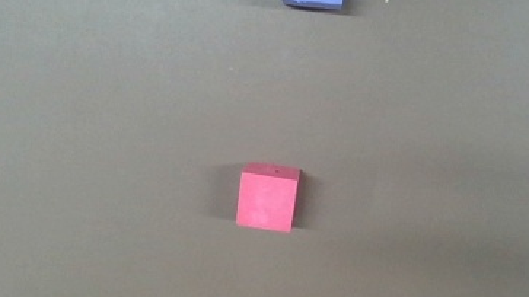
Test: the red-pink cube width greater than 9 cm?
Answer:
no
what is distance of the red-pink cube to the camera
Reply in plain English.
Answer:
Around 60 cm.
